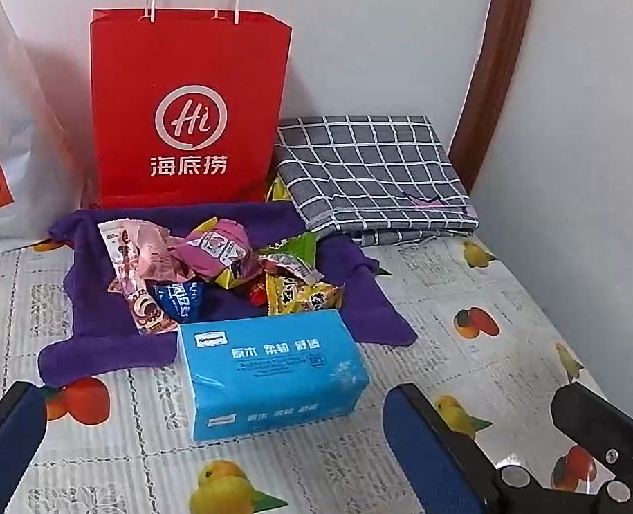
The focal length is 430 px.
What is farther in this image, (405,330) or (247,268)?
(405,330)

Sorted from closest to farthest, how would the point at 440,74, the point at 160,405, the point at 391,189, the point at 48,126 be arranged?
the point at 160,405
the point at 48,126
the point at 391,189
the point at 440,74

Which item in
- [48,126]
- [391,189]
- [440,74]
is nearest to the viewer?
[48,126]

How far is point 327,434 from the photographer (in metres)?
0.366

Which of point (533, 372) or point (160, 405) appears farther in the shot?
point (533, 372)

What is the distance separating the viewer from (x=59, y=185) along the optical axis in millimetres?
422

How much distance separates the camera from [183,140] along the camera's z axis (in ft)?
1.537

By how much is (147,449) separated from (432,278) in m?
0.433

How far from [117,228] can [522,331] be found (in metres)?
0.529

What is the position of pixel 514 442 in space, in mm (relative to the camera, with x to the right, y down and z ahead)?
(229, 195, 401)

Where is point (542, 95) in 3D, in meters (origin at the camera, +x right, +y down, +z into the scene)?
(0.435, -0.290, 0.669)

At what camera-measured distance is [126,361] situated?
0.347m

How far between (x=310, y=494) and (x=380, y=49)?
0.638 metres

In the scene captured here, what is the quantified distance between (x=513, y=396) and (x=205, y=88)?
0.502 m

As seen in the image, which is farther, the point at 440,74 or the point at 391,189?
the point at 440,74

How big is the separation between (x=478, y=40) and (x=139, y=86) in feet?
2.107

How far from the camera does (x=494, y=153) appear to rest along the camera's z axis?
2.619 feet

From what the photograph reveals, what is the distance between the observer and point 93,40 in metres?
0.344

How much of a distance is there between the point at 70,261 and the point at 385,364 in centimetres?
38.0

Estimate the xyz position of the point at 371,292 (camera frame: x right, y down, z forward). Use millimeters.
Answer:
(63, 40, 485)

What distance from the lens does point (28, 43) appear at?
395mm

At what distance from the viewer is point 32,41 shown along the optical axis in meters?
0.396

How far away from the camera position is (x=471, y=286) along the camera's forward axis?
60.1 centimetres
